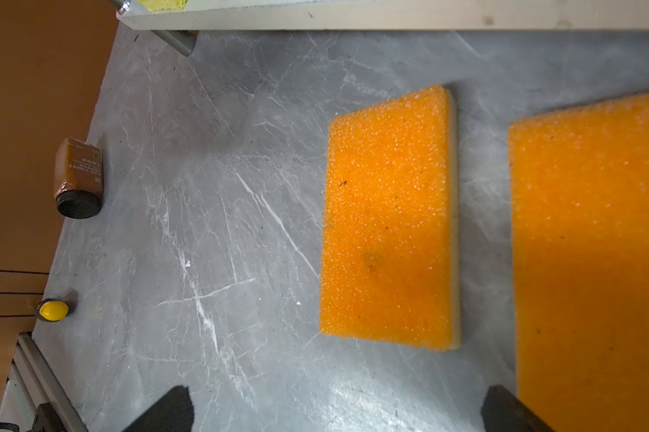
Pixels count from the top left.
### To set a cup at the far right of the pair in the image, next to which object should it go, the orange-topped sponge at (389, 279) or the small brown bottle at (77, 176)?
the orange-topped sponge

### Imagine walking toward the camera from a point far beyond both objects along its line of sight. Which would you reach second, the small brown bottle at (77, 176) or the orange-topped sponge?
the orange-topped sponge

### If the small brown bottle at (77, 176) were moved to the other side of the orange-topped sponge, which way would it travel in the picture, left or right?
right

